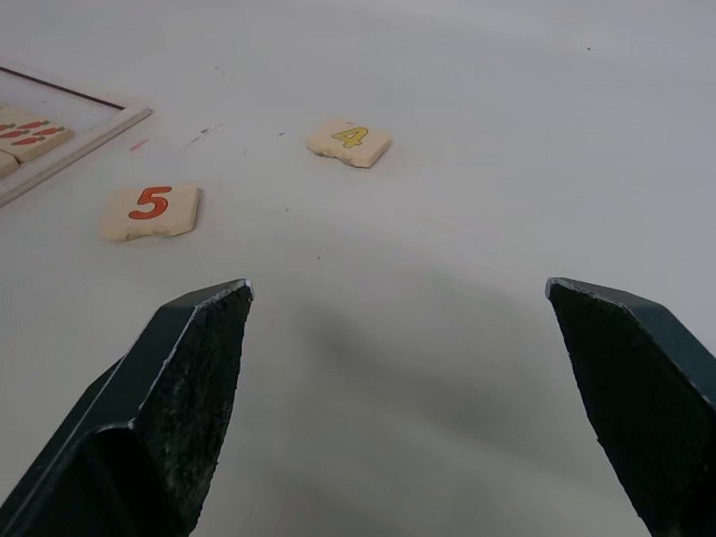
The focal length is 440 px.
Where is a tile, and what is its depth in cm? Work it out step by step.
Position in the image: (356, 144)
Edges: (313, 133), (382, 152)
Size in the image = sqrt((382 - 313)^2 + (152 - 133)^2) = 72 px
True size ≈ 3.7 cm
Distance = focal length * true size / size in the image = 440 * 3.7 / 72 = 22.6 cm
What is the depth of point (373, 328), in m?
0.14
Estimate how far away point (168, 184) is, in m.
0.19
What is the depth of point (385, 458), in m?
0.11
